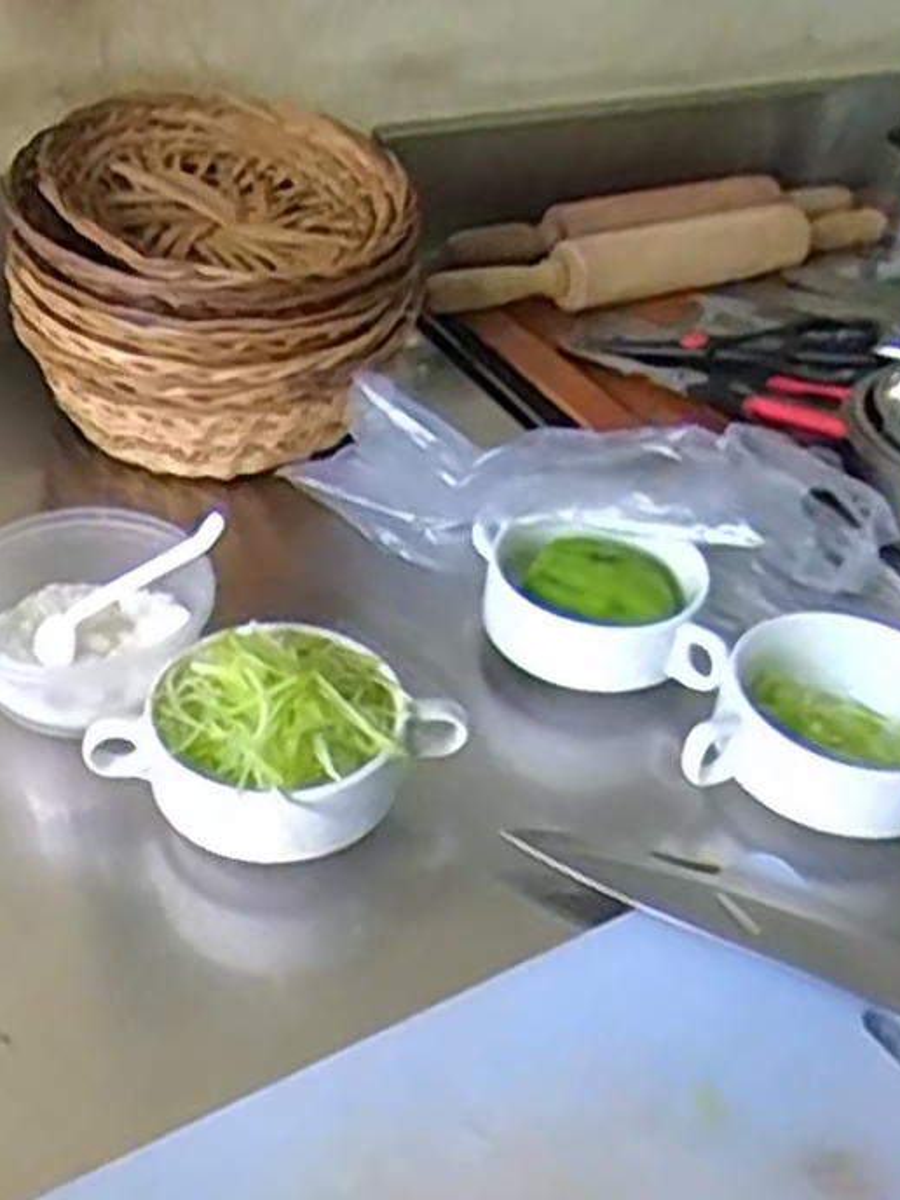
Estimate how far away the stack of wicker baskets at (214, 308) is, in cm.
74.5
